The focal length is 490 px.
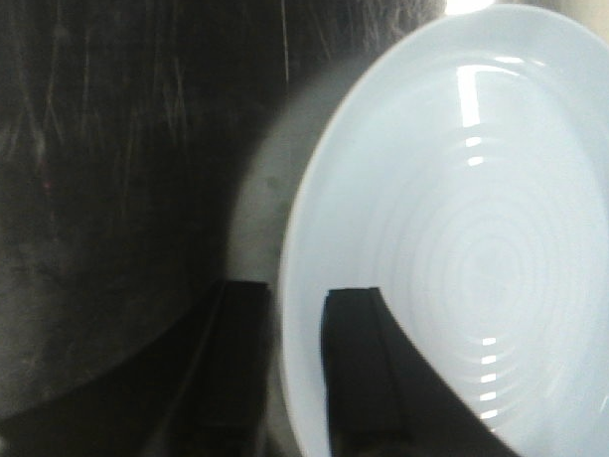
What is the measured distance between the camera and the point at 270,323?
0.10 metres

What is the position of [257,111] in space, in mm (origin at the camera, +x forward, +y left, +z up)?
(146, 14, 35)

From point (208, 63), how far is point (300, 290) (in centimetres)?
7.1

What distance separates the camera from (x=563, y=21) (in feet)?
0.55

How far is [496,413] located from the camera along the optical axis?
180mm

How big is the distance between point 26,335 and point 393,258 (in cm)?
10.5

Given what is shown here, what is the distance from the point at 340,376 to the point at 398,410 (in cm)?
1.2

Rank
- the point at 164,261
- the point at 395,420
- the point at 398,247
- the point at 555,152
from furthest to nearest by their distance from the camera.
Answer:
the point at 555,152 > the point at 398,247 > the point at 164,261 > the point at 395,420

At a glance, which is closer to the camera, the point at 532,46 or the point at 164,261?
the point at 164,261

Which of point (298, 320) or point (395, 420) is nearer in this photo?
point (395, 420)

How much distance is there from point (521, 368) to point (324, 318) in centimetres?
12.0

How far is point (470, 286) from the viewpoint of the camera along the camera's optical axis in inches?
6.81

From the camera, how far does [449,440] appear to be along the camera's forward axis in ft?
0.21

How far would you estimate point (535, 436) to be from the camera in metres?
0.19

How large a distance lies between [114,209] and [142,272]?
0.75 inches

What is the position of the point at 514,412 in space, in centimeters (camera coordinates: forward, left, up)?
(18.4, -7.5, -6.6)

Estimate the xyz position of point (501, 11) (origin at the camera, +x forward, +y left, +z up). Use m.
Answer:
(0.158, -0.063, 0.070)

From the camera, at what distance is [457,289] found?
6.70 inches

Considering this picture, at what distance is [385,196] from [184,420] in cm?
10.5

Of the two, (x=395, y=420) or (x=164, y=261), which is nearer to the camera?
(x=395, y=420)

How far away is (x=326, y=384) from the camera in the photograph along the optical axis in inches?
3.41

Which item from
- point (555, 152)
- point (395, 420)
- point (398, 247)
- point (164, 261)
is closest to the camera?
point (395, 420)

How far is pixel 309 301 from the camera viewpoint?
5.79 inches
